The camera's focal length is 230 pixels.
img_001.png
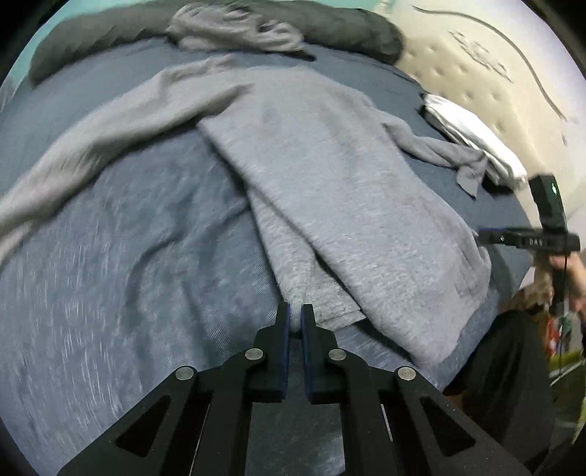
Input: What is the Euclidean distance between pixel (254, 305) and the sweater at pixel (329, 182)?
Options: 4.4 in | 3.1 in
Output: 4.4 in
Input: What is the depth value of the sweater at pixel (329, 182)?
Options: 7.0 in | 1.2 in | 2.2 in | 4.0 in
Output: 7.0 in
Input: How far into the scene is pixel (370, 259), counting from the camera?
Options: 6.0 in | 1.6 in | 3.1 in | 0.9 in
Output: 6.0 in
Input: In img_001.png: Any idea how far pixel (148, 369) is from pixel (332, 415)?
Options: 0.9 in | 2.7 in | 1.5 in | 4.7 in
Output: 4.7 in
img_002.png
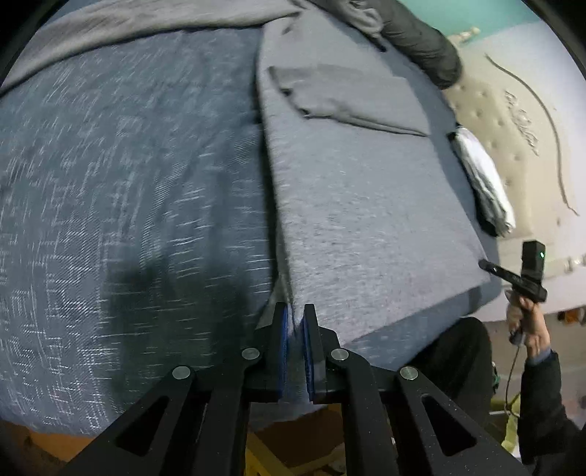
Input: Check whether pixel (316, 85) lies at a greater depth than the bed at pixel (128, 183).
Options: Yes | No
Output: Yes
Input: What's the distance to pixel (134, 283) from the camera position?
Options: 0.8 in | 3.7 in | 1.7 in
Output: 3.7 in
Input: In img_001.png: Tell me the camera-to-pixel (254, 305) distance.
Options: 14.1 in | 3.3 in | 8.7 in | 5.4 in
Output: 5.4 in
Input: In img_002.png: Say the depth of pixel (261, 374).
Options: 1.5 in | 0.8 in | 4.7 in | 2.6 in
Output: 2.6 in
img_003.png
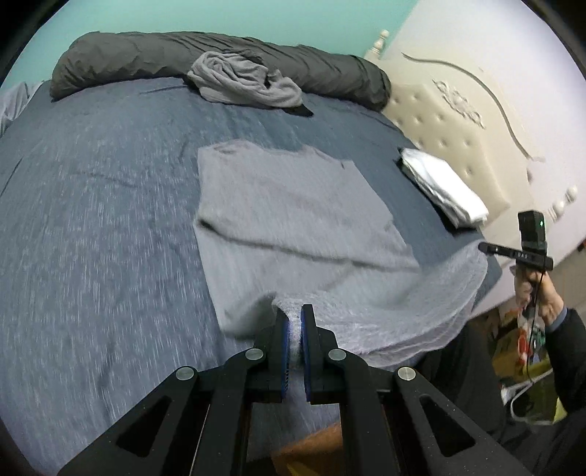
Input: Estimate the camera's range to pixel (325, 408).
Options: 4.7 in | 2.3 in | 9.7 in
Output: 9.7 in
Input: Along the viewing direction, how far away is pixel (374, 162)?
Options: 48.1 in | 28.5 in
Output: 28.5 in
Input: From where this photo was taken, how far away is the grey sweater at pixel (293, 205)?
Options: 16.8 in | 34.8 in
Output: 16.8 in
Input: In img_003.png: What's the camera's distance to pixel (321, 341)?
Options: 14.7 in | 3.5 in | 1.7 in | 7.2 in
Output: 3.5 in
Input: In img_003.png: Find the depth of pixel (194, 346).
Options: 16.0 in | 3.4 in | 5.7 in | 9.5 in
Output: 9.5 in
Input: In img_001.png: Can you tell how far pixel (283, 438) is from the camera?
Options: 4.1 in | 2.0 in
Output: 4.1 in
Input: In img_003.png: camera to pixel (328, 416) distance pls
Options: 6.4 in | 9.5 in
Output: 9.5 in
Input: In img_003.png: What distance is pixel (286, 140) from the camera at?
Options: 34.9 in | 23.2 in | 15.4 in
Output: 23.2 in
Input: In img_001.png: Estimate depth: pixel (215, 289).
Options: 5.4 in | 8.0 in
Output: 5.4 in
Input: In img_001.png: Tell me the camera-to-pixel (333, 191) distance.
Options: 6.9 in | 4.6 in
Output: 6.9 in
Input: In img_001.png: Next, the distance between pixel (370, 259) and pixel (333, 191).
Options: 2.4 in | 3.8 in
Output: 2.4 in
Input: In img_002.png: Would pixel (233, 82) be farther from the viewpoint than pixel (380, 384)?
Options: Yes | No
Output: Yes
